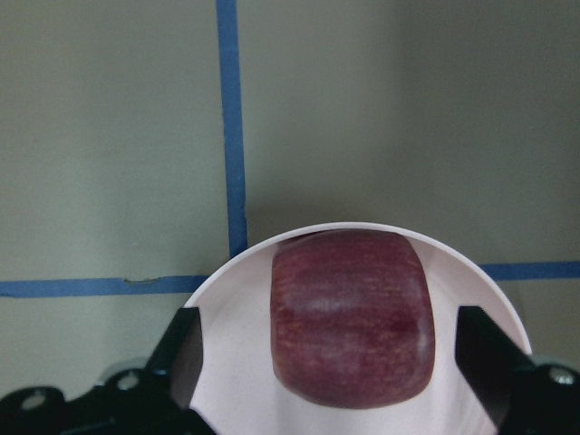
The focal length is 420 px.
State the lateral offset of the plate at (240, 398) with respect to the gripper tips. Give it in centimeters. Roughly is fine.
left by 4 centimeters
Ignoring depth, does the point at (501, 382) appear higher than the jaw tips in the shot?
no
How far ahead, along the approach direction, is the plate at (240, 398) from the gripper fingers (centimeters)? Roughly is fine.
6 centimeters
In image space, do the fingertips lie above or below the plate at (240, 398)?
above
